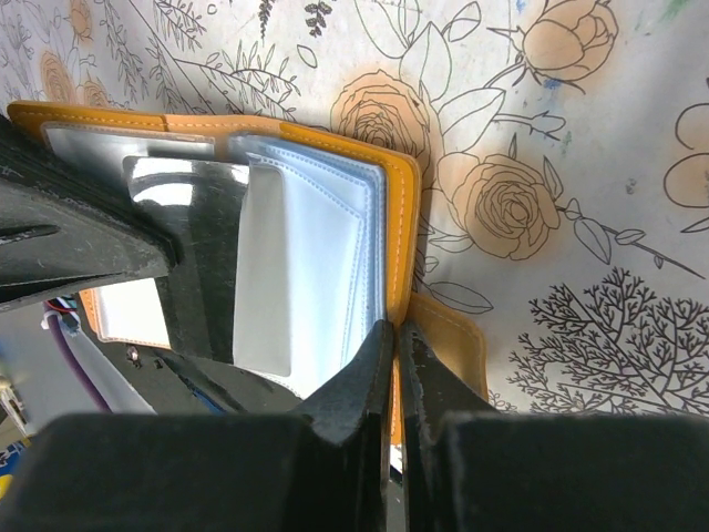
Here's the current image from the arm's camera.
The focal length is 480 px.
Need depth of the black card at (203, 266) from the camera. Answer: 18.1 centimeters
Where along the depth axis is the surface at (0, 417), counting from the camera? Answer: 230.7 centimeters
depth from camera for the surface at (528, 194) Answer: 11.2 centimeters
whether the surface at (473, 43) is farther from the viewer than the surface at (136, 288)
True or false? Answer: false
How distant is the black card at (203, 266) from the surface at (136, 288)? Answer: 3.6 centimeters
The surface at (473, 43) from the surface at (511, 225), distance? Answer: 4.4 centimeters
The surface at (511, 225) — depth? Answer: 11.8 centimeters
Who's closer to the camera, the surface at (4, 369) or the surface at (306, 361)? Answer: the surface at (306, 361)
